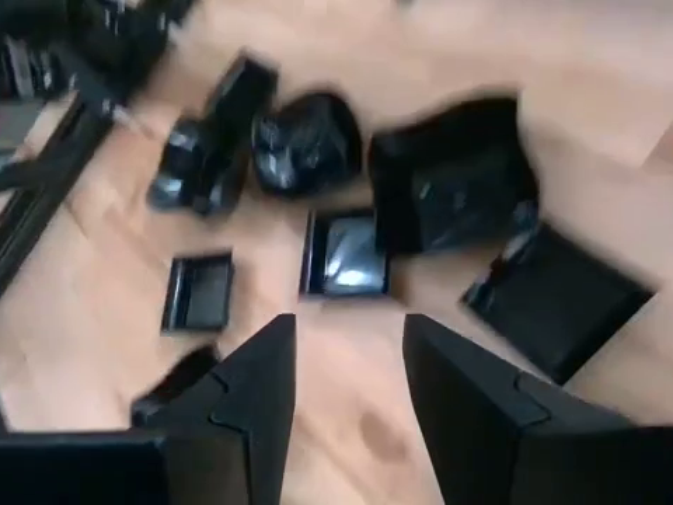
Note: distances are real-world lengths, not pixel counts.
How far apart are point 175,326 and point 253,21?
297mm

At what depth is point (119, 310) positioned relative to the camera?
0.40 meters

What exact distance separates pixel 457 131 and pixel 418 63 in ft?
0.32

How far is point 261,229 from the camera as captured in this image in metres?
0.34

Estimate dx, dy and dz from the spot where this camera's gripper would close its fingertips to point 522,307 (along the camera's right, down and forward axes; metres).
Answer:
(0.087, 0.009, 0.121)

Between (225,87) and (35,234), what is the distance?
0.30 meters

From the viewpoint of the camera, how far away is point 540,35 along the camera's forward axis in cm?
28.7

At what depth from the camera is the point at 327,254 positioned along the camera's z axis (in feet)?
0.98

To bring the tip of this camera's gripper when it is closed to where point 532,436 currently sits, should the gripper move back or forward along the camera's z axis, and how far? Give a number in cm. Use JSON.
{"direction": "back", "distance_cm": 5.3}

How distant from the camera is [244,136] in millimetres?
366

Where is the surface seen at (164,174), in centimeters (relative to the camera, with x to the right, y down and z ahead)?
(-14.4, -6.5, 37.3)

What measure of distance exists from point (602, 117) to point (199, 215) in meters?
0.28

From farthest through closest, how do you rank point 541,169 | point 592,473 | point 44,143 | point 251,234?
1. point 44,143
2. point 251,234
3. point 541,169
4. point 592,473

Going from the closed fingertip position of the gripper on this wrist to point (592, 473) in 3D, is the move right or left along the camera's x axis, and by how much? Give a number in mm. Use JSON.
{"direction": "right", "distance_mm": 21}

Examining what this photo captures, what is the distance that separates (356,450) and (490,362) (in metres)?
0.20

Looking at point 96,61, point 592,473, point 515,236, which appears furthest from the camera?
point 96,61

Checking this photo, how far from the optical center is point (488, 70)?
0.30m

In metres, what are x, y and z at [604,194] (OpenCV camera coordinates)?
(0.138, -0.030, 0.240)

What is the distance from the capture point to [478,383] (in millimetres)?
70

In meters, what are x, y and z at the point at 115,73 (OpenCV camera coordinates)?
(-0.241, -0.195, 0.481)

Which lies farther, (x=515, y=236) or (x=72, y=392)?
(x=72, y=392)

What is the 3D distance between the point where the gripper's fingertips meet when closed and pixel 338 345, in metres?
0.18

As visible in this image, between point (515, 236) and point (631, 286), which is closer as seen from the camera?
point (631, 286)

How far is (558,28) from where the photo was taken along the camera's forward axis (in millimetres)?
282

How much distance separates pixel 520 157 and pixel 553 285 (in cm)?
6.5

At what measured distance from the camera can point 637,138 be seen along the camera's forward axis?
24.2cm

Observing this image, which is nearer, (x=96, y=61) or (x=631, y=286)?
(x=631, y=286)
